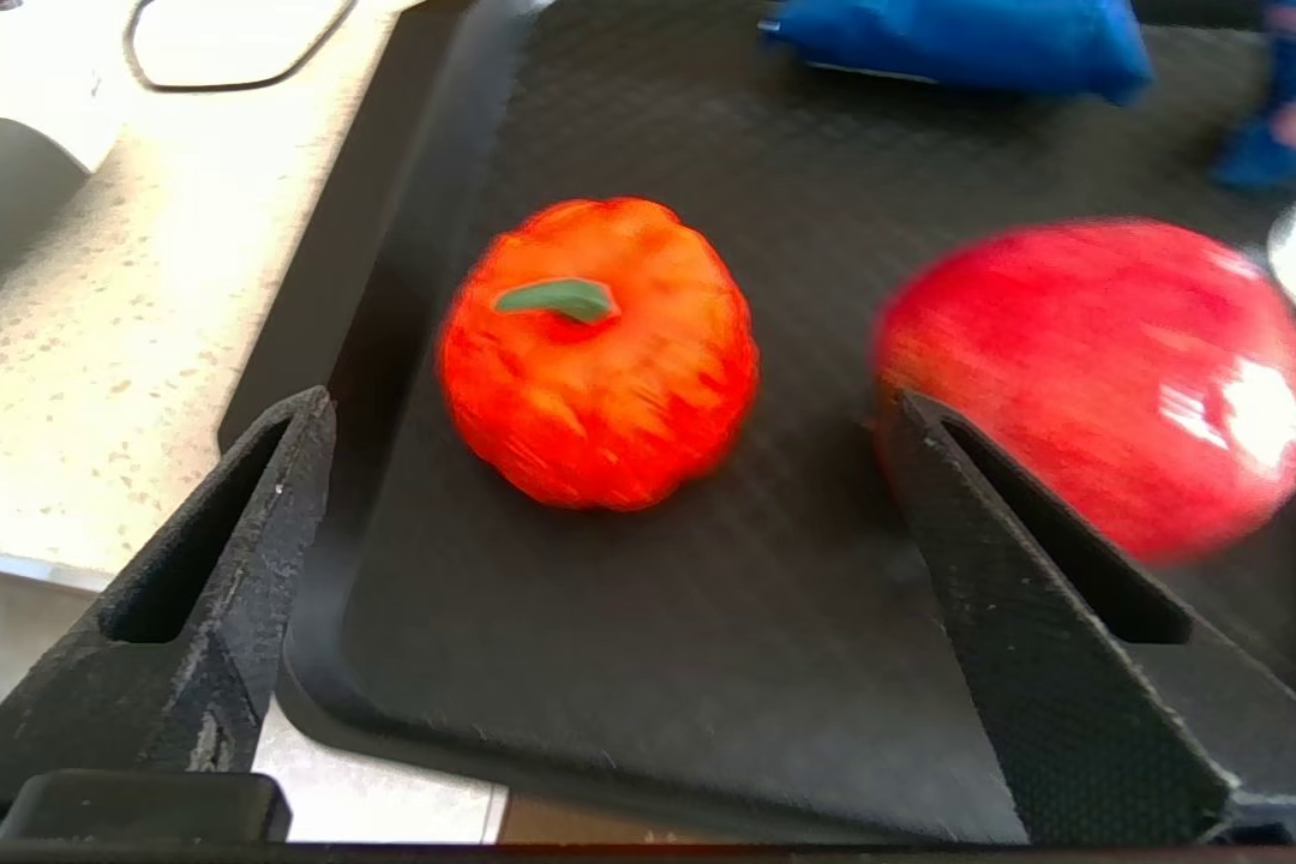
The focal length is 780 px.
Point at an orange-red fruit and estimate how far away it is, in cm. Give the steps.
Pixel: (599, 354)
Edges: (463, 439), (731, 276)
Span in the image = √((731 − 463)² + (439 − 276)²) = 314 px
Physical span ≈ 7.9 cm
Distance = focal length × physical span ÷ span in the image = 780 × 7.9 ÷ 314 = 19.6 cm
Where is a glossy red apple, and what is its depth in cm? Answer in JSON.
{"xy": [1096, 371], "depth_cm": 15.3}
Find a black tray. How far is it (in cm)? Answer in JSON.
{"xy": [617, 672], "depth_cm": 20.6}
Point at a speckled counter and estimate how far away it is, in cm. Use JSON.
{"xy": [77, 397], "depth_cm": 26.5}
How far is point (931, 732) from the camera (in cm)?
19.2
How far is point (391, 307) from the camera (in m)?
0.25
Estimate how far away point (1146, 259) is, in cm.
15.9
